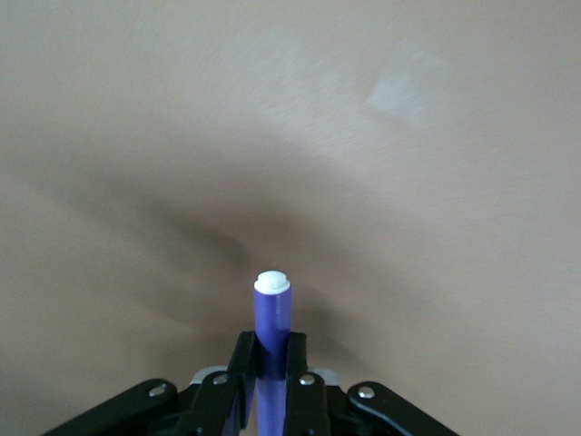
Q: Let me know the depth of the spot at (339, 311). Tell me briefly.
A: Looks like 17.4 cm.
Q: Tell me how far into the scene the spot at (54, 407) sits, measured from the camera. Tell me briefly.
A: Maybe 18.4 cm.
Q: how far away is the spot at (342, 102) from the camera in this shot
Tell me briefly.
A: Roughly 15.3 cm.
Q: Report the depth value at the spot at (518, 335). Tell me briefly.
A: Roughly 17.8 cm from the viewpoint.
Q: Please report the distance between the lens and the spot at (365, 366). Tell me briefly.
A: Maybe 18.0 cm.
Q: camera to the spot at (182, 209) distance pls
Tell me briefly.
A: Depth: 16.3 cm.
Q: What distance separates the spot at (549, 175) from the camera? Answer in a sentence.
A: The depth is 16.1 cm.
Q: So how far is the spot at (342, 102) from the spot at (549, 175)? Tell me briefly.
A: Roughly 10.2 cm.
